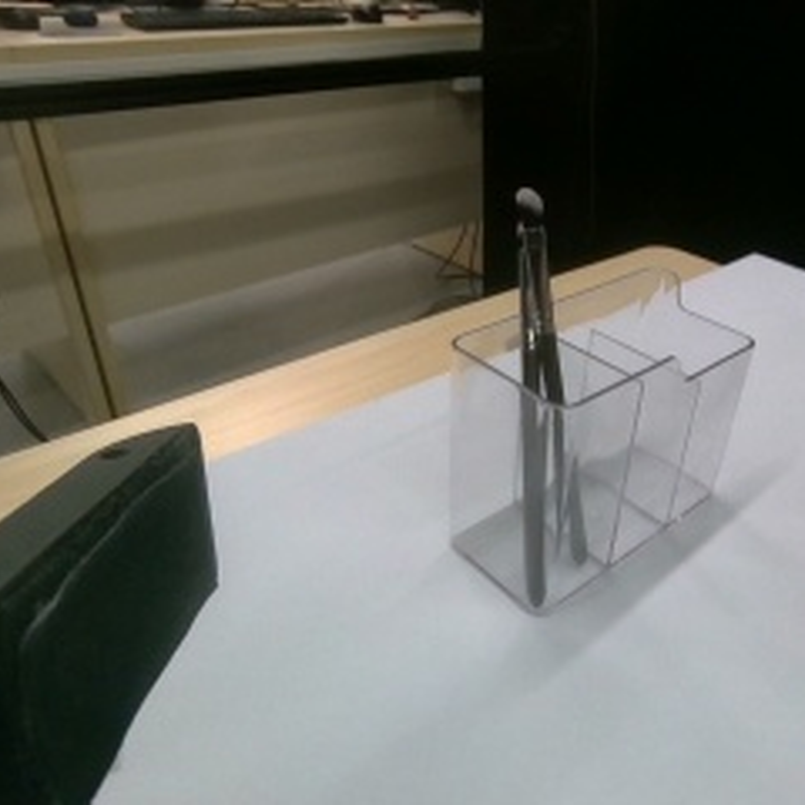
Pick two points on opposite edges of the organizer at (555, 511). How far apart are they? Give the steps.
Actual size ~ 14.6 cm
Edge pixels: (451, 512), (716, 323)
Apparent size = sqrt((716 - 451)**2 + (512 - 323)**2) = 325 px
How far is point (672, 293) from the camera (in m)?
0.339
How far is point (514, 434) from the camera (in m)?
0.259
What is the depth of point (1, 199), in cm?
116.7
